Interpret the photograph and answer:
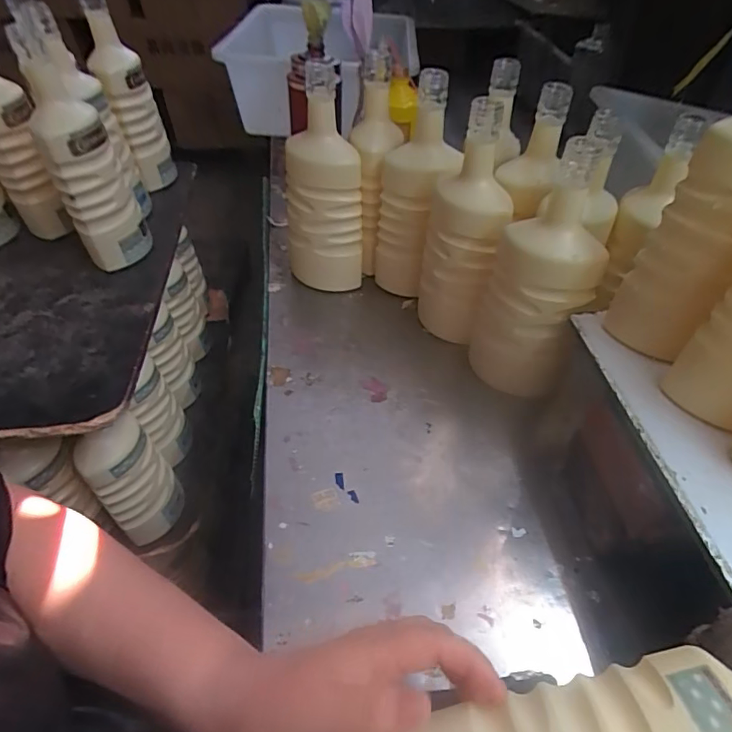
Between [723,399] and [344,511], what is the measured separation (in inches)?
12.51

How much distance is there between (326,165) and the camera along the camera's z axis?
0.556 m

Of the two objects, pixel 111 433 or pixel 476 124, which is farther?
pixel 111 433

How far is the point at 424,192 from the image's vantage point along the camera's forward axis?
21.87 inches

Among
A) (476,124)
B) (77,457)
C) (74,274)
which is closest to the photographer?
(476,124)

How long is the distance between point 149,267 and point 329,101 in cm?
31.1

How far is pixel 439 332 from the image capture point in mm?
624

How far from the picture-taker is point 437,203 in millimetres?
520

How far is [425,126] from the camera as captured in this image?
0.560 metres

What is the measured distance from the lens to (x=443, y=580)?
0.394 m

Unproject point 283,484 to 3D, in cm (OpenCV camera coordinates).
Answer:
(-7.7, 11.2, 45.7)

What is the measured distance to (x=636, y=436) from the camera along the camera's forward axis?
0.367m

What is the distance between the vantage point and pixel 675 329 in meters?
0.396

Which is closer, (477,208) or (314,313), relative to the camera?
(477,208)

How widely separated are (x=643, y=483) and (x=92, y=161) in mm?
622

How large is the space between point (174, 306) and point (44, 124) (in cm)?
30.1

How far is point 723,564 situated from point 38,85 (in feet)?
2.333

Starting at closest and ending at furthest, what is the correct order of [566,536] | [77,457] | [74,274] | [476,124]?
[566,536] → [476,124] → [77,457] → [74,274]

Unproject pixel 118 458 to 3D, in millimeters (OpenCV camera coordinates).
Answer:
(-282, 108, 575)

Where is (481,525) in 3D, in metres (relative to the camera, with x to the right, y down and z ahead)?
(0.105, 0.145, 0.433)

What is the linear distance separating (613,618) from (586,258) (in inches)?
11.97

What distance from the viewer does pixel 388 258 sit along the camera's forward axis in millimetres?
650

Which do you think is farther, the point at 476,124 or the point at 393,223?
the point at 393,223
